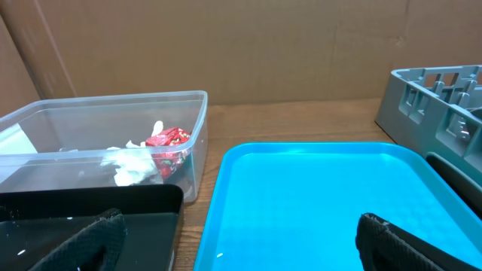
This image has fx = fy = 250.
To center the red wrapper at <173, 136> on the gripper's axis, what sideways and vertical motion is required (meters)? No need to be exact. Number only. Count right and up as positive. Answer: (-0.10, -0.09)
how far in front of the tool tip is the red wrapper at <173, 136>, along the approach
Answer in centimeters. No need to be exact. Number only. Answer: 26
